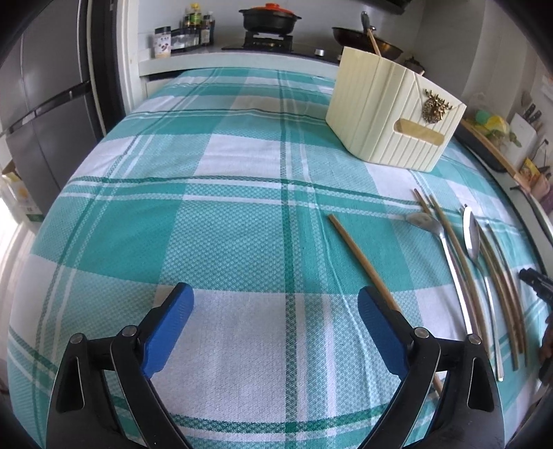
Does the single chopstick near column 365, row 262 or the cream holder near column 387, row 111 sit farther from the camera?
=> the cream holder
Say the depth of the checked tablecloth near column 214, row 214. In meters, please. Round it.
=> approx. 0.15 meters
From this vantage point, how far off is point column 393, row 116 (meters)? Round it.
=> approx. 0.18 meters
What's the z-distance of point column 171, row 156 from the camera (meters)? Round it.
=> approx. 0.19 meters
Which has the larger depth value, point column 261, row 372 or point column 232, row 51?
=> point column 232, row 51
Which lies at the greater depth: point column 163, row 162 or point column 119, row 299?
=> point column 163, row 162
